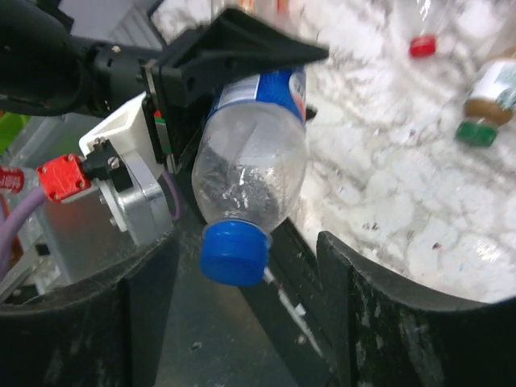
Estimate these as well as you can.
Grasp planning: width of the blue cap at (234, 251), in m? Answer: I'd put it at 0.030 meters.
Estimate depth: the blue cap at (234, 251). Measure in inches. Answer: 5.3 inches, roughly.
